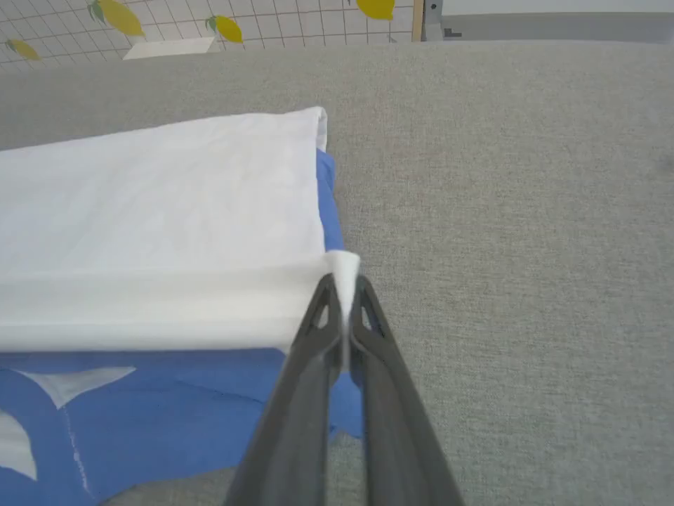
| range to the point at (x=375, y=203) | 204 mm |
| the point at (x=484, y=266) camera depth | 176 mm |
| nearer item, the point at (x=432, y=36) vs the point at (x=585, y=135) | The point at (x=585, y=135) |
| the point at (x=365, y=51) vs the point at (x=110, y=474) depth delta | 166 mm |
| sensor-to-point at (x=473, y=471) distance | 134 mm |
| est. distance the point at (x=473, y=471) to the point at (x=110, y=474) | 150 mm |
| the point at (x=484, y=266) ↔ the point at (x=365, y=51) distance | 234 mm |
